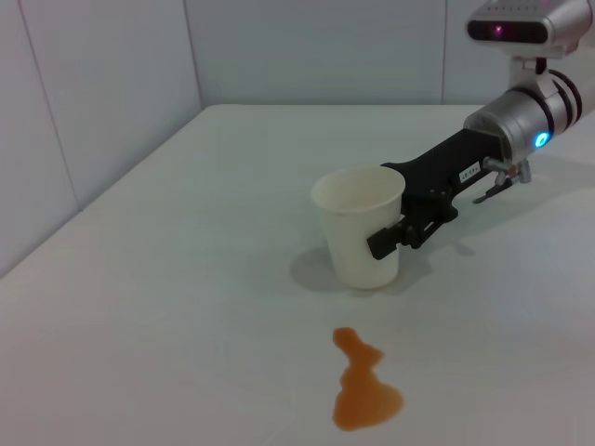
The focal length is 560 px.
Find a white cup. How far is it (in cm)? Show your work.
Location: (362, 226)
Edge pixels: (350, 286), (359, 167)
Span in pixels = sqrt((359 - 350)^2 + (286 - 167)^2) = 119 px
True span ≈ 10.0 cm
Distance from the camera = focal length * true span / span in pixels = 560 * 10.0 / 119 = 47.1 cm
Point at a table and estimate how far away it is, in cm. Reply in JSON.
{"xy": [140, 280], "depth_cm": 49.5}
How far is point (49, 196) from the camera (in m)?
0.58
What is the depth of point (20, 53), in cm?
53.1
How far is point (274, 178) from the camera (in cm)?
66.7
